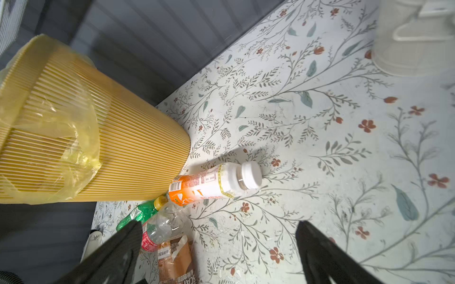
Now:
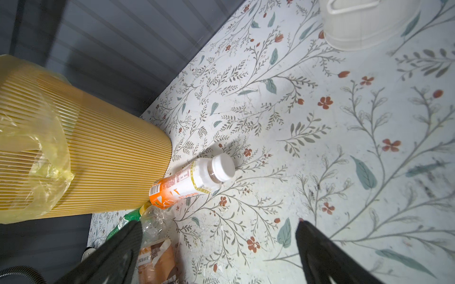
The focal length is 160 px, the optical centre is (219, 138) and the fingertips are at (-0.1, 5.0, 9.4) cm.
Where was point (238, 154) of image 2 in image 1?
[265, 163]
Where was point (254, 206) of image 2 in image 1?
[279, 217]
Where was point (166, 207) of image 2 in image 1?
[184, 204]
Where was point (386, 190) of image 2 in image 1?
[429, 225]
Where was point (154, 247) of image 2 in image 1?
[172, 242]
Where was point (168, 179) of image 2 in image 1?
[190, 177]
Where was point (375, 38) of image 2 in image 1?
[431, 69]
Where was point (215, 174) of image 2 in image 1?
[244, 181]
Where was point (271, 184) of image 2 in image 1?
[300, 198]
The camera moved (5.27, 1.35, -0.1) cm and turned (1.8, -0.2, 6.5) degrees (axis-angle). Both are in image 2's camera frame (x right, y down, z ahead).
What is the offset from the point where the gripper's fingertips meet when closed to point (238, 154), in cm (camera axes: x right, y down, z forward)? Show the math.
Same point in image 1: (265, 163)
Lens distortion: small
Without the rotation = (265, 163) rotated by (-1.8, 0.2, -6.5) degrees = (269, 163)
Shift in x = 269 - 238 = 31 px
Pixels from centre = 269 - 219 = 50 px
Depth = (focal length * move right - pixels from centre * move ahead) / shift = (160 * 5.27 - 50 * (-0.1)) / 31 = (843.2 - (-5)) / 31 = 848.2 / 31 = 27.4 cm
Right of the camera = (x - centre x) * depth / focal length = (238 - 219) * 27.4 / 160 = 3.3 cm
Down from the camera = (y - centre y) * depth / focal length = (154 - 138) * 27.4 / 160 = 2.7 cm
Offset = (right, down, depth) - fingertips = (3.3, 2.7, 27.4) - (-0.1, 5.0, 9.4) = (3.4, -2.3, 18.0) cm
Would the fingertips close on that exact spot? no
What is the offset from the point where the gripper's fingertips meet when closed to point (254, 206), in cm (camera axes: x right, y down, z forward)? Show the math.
Same point in image 1: (279, 217)
Lens distortion: small
Without the rotation = (279, 217) rotated by (-1.8, 0.2, -6.5) degrees = (290, 216)
Shift in x = 290 - 254 = 36 px
Pixels from centre = 290 - 219 = 71 px
Depth = (focal length * move right - pixels from centre * move ahead) / shift = (160 * 5.27 - 71 * (-0.1)) / 36 = (843.2 - (-7.1)) / 36 = 850.3 / 36 = 23.6 cm
Right of the camera ~ 5.1 cm
Down from the camera ~ 9.4 cm
Offset = (right, down, depth) - fingertips = (5.1, 9.4, 23.6) - (-0.1, 5.0, 9.4) = (5.2, 4.4, 14.2) cm
Would the fingertips close on that exact spot? no
